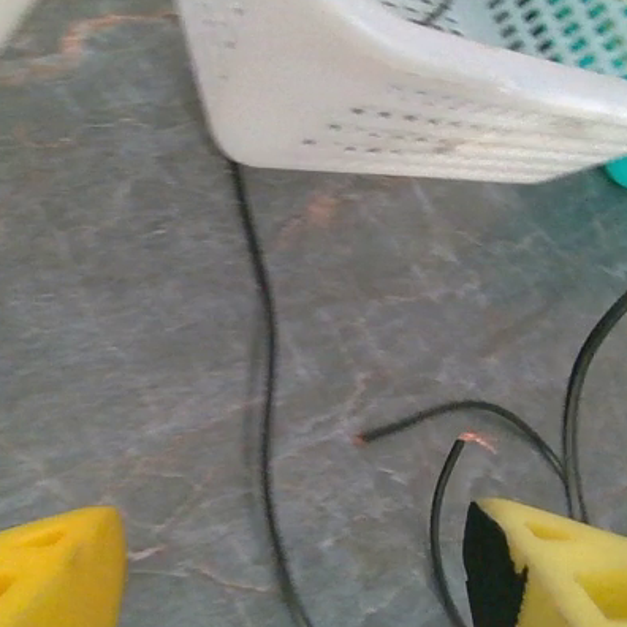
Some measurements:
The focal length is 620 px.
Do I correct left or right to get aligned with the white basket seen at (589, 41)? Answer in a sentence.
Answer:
To grasp the white basket seen at (589, 41), the jaws have to slide right.
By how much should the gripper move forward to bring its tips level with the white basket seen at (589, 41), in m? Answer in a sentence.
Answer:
Projected onto the approach axis, the distance from the fingertips to the white basket seen at (589, 41) comes to 0.276 m.
